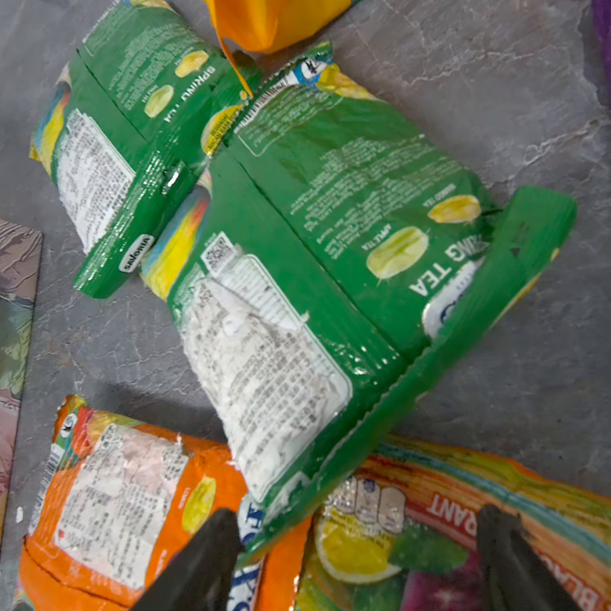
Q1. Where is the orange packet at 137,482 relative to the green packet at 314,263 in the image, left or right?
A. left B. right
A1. A.

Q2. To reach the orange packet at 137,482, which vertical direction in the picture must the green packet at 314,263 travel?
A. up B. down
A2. B.

